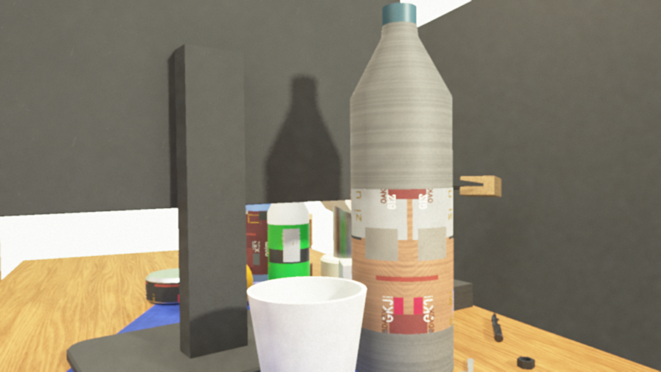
Operator: What depth would a depth sensor at the camera report for the box near (485, 190)?
Robot: 92.8 centimetres.
Operator: Which is farther out, point (465, 346) or the bottle near (403, 204)?
Robot: Point (465, 346).
Operator: Could you estimate how far point (441, 48) is from the camera?
Robot: 122.2 centimetres.
Operator: What is the Euclidean distance between the box near (485, 190) and the bottle near (403, 204)?
Robot: 57.9 centimetres.
Operator: dist point (441, 48) to point (316, 252)?
Robot: 58.2 centimetres.
Operator: Please determine how far apart point (97, 269) and point (457, 305) are.
Robot: 65.5 centimetres.
Operator: please estimate depth for point (292, 317)
Robot: 32.5 centimetres.
